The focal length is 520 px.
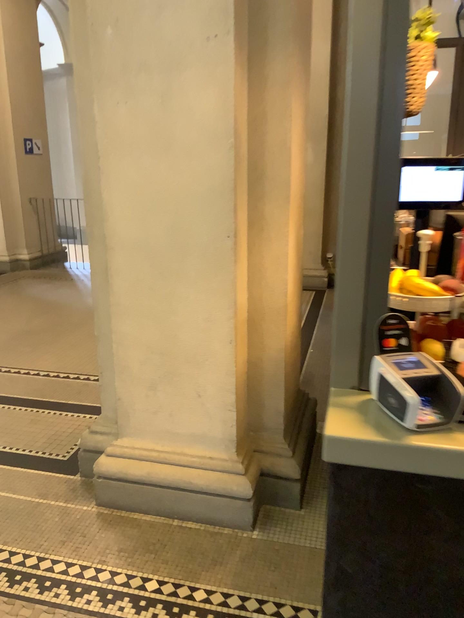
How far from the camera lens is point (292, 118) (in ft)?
6.40

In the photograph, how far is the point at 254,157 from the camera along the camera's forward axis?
199 centimetres

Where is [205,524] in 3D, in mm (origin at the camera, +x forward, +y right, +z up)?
(2180, -116, -915)

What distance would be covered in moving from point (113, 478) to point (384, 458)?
161 centimetres

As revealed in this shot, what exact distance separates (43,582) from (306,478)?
117cm

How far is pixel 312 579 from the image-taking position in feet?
6.13

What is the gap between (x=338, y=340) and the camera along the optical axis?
1.12 metres

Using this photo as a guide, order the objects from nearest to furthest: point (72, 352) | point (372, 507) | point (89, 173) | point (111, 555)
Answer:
point (372, 507), point (111, 555), point (89, 173), point (72, 352)

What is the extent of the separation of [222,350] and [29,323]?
3340 mm

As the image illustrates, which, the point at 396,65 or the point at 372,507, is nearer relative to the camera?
the point at 396,65

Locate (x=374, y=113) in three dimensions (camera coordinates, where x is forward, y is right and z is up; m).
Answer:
(0.96, 0.26, 0.36)

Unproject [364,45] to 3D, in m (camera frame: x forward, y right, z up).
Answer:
(0.94, 0.24, 0.47)

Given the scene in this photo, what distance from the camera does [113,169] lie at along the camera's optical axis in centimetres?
197

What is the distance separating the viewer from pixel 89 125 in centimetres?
209

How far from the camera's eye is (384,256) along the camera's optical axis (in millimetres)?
1036

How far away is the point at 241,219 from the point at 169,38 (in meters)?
0.68

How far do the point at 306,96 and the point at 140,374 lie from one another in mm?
1298

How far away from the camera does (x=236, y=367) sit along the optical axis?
6.97ft

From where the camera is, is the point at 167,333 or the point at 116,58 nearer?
the point at 116,58

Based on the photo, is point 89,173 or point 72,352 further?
point 72,352

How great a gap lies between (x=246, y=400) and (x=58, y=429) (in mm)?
1286

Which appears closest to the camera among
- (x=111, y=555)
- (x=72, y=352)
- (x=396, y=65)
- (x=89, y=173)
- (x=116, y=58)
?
(x=396, y=65)

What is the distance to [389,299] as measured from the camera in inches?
46.5
